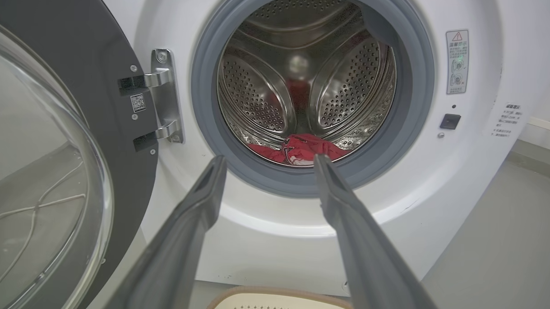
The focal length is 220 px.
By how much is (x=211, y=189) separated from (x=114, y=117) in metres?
0.23

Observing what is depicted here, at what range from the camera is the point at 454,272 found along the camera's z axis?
0.63 metres

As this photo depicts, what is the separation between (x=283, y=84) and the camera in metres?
0.68

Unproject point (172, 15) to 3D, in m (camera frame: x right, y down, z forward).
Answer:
(-0.130, -0.176, 0.274)

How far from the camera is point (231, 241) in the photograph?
45.8cm

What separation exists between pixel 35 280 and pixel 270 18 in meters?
0.66

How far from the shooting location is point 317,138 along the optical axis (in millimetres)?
607

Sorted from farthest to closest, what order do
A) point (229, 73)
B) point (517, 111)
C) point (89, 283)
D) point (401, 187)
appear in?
point (229, 73) > point (401, 187) > point (517, 111) > point (89, 283)

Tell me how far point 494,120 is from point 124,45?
469mm

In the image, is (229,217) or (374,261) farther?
(229,217)

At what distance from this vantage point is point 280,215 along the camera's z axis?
0.44m

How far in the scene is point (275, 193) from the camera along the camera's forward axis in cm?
41.3

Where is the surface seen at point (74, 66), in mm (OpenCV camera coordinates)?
(-188, -82, 199)

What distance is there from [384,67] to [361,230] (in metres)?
0.71

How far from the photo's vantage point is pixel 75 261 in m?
0.21

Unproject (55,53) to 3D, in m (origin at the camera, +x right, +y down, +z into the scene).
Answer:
(-0.192, -0.089, 0.184)

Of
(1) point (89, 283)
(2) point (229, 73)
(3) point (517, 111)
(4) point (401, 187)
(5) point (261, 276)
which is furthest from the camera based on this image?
(2) point (229, 73)

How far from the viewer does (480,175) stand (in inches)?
13.21

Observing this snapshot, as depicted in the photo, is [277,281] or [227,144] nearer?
[227,144]

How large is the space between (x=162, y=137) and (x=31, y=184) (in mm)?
148

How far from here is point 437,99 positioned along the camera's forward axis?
30.1 centimetres

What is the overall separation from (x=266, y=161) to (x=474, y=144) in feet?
1.14
